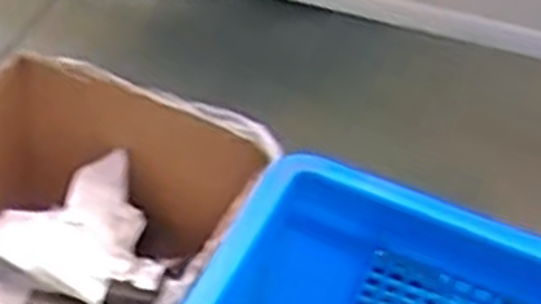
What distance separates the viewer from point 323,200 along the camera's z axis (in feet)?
2.23

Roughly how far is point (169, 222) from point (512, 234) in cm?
88.5

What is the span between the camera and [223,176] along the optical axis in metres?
1.38

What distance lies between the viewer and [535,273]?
0.65 m

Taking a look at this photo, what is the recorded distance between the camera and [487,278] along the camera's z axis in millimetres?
665

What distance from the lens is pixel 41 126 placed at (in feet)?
4.63

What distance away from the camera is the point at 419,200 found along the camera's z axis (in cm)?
67.3

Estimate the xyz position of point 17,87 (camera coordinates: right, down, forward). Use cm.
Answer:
(-35.8, -9.3, 136.0)

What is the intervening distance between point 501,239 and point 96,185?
2.885 feet

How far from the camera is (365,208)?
2.196 ft

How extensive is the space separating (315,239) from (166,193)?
762 mm

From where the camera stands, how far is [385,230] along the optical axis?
677mm

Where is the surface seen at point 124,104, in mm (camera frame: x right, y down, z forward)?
(-204, -67, 1360)

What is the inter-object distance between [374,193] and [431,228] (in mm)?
44

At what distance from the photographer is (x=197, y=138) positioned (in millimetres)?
1357

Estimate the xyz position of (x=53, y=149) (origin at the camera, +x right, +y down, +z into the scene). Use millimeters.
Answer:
(-325, -5, 1442)
